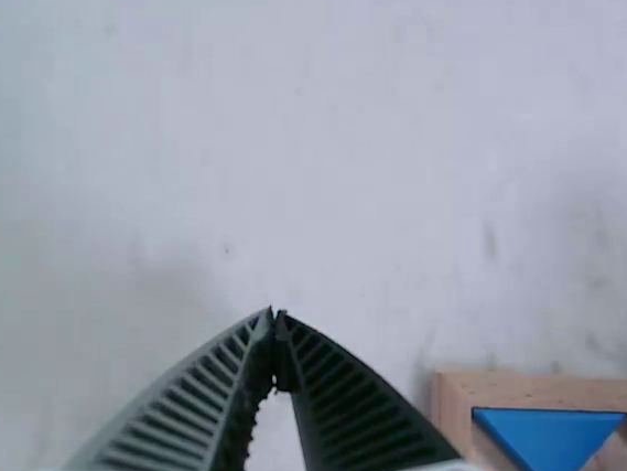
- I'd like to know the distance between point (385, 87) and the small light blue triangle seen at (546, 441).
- It's about 0.12 m.
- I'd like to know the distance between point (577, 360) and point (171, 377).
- It's about 0.13 m.
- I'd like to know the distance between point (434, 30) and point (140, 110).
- It's about 0.11 m.
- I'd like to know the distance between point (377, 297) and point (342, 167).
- It's about 0.05 m.
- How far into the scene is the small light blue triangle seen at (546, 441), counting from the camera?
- 0.15 m from the camera.
